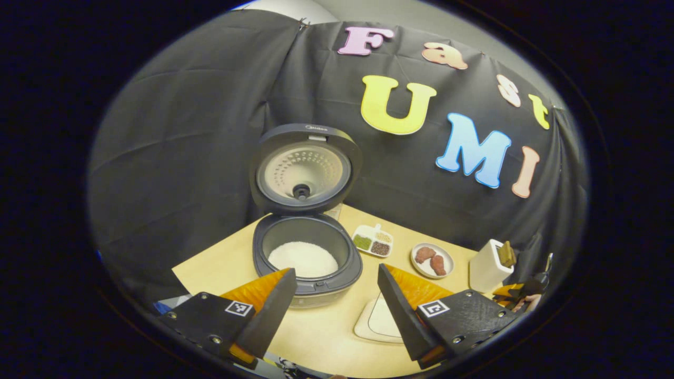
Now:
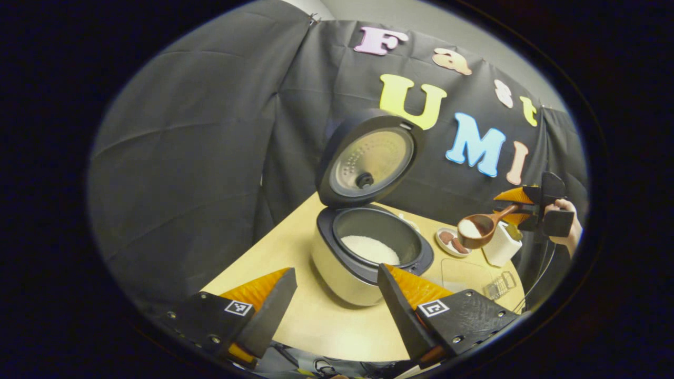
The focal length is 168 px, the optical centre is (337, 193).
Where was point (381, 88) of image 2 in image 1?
[363, 90]
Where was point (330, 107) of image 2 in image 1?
[314, 113]
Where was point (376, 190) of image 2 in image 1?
[321, 201]
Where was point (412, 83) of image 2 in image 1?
[396, 83]
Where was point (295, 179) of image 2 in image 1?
hidden
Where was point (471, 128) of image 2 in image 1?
[467, 131]
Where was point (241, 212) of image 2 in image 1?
[233, 212]
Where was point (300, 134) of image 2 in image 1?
hidden
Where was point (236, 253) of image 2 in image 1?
hidden
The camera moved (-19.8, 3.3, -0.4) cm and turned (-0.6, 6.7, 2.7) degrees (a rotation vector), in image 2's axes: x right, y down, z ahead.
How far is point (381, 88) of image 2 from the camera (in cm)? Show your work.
In image 1: (363, 90)
Lens distortion: too large to triangulate
Depth ≈ 67.0 cm
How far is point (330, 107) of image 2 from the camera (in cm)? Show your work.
In image 1: (314, 113)
Lens distortion: too large to triangulate
Depth ≈ 76.7 cm
